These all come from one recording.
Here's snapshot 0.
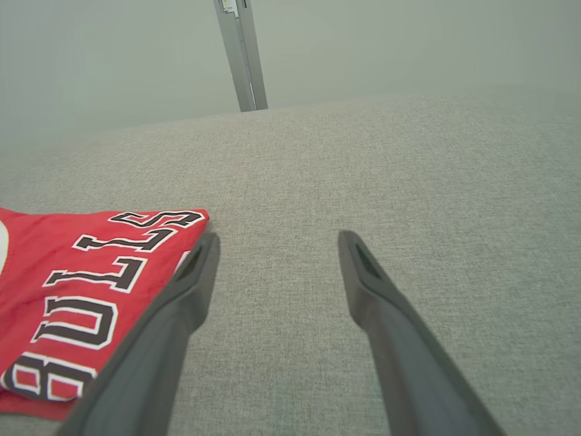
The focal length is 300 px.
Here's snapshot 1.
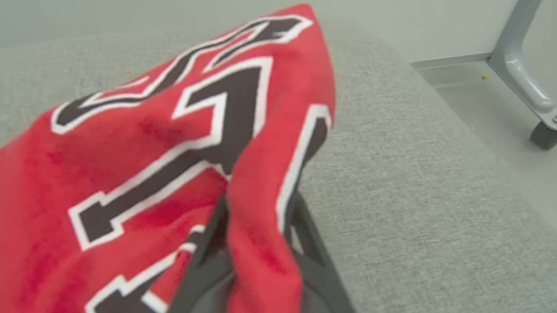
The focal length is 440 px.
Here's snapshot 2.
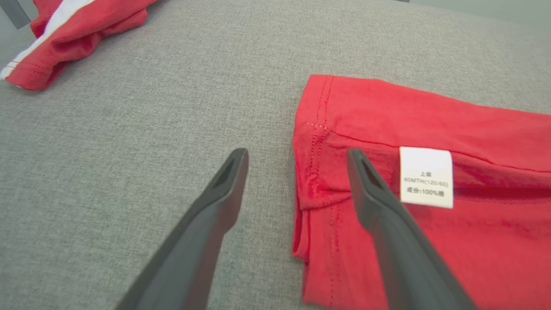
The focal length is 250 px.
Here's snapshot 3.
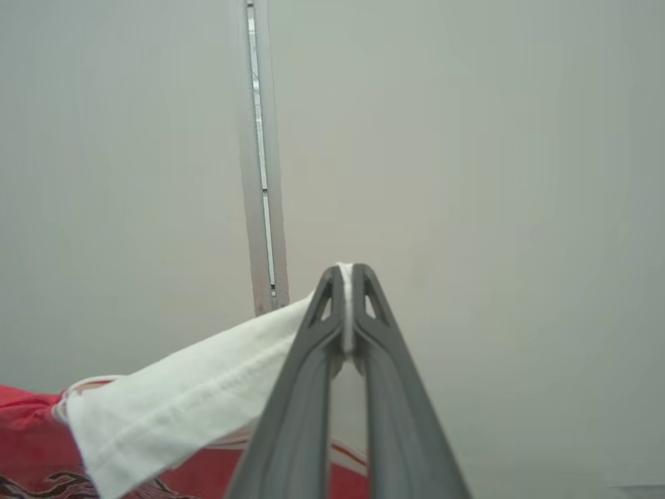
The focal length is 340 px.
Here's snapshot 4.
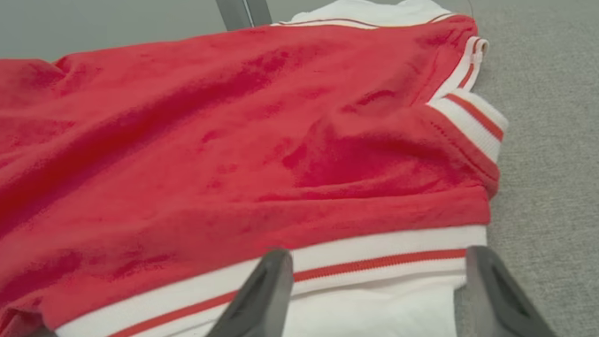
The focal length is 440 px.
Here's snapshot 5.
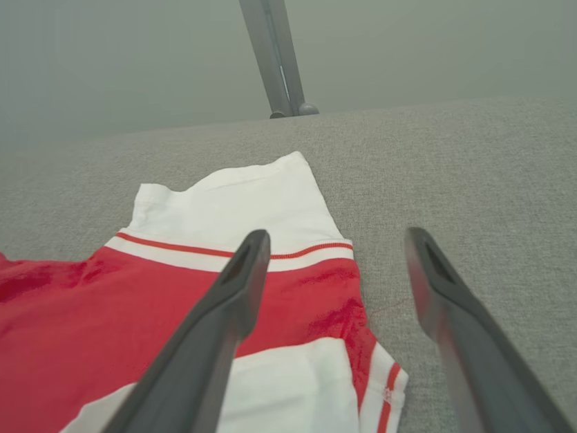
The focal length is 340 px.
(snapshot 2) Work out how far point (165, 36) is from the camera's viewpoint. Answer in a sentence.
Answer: Point (165, 36) has a depth from the camera of 230mm.
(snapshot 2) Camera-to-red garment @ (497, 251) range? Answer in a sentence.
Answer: From the lens, the red garment @ (497, 251) is about 125mm away.
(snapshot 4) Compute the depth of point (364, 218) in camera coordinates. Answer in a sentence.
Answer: Point (364, 218) appears at a camera distance of 165mm.
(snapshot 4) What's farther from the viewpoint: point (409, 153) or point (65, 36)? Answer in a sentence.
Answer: As for point (409, 153) and point (65, 36), the farther away is point (65, 36).
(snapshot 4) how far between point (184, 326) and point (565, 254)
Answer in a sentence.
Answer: The Euclidean distance from point (184, 326) to point (565, 254) measures 145mm.
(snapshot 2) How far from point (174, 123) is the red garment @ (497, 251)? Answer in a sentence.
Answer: Measured point to point, the red garment @ (497, 251) and point (174, 123) are 207mm apart.
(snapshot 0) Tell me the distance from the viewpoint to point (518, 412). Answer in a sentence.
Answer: The depth at point (518, 412) is 146mm.
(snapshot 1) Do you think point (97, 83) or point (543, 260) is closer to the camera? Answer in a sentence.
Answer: Looking at point (97, 83) and point (543, 260), the camera sits closer to point (543, 260).
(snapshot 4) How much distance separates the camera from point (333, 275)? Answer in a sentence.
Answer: Point (333, 275) lies at roughly 156mm from the camera.
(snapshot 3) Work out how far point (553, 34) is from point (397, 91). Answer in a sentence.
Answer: The 3D distance between point (553, 34) and point (397, 91) comes to 201mm.
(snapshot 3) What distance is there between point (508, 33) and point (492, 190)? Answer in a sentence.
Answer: The vector from point (508, 33) to point (492, 190) has a length of 193mm.
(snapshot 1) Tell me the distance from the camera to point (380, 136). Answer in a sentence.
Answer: In camera coordinates, point (380, 136) has a depth of 263mm.
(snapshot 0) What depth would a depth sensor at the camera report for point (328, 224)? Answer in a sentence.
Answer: Measured from the camera, point (328, 224) is 233mm away.
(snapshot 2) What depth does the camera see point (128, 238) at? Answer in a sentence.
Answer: From where the picture was taken, point (128, 238) is about 132mm away.
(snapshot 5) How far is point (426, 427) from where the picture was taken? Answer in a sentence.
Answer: The distance from the camera to point (426, 427) comes out to 133mm.
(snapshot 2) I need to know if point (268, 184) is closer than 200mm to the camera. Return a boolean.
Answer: True
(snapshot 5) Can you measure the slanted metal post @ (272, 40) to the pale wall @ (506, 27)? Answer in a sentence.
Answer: The straight-line distance between the slanted metal post @ (272, 40) and the pale wall @ (506, 27) is 354mm.
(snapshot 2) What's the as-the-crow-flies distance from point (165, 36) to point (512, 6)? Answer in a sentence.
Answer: The distance separating point (165, 36) and point (512, 6) is roughly 837mm.
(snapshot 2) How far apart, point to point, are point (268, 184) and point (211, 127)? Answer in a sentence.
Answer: The straight-line distance between point (268, 184) and point (211, 127) is 57mm.
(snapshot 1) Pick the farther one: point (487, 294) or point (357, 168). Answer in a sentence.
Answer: When point (487, 294) and point (357, 168) are compared by camera distance, the farther is point (357, 168).
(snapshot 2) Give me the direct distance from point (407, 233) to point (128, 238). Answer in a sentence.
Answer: Measured point to point, point (407, 233) and point (128, 238) are 131mm apart.
